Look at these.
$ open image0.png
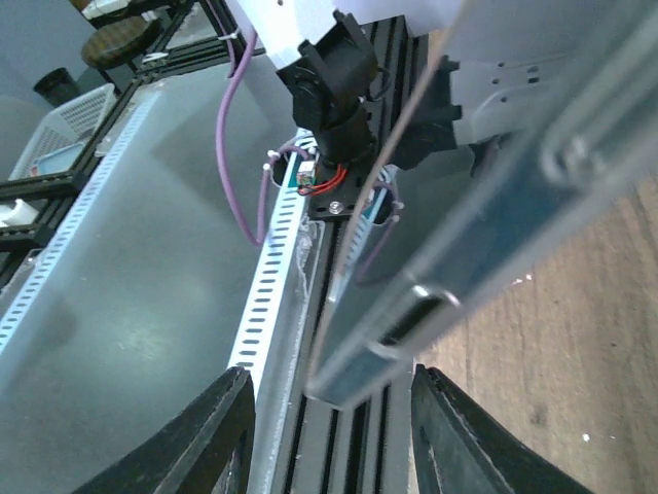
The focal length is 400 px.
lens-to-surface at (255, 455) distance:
32.2 centimeters
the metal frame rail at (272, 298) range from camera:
40.4 centimeters
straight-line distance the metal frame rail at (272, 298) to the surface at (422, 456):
32.8 centimeters
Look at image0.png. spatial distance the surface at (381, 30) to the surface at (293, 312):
48.7 centimeters
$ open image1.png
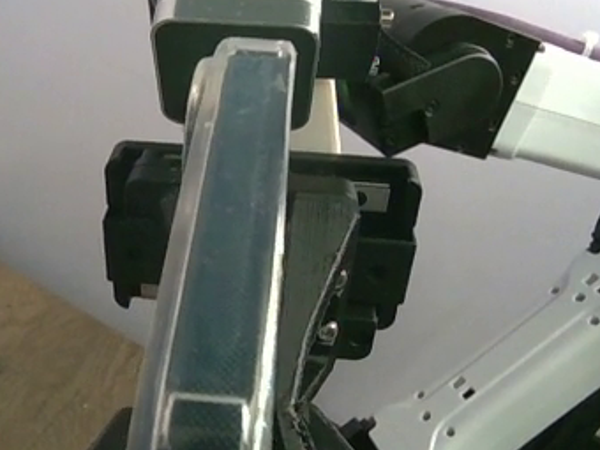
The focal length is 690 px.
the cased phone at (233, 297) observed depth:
6.5 centimeters
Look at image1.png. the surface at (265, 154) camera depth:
7.7 centimeters
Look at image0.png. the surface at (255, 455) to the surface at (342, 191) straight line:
26.9 centimeters
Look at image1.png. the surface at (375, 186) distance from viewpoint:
22.5 centimeters
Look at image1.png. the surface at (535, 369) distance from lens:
44.0 centimeters
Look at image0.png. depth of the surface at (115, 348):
43.7 centimeters
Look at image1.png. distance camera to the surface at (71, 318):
69.4 centimeters
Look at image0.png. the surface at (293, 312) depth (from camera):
38.7 centimeters
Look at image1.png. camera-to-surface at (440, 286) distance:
76.0 centimeters
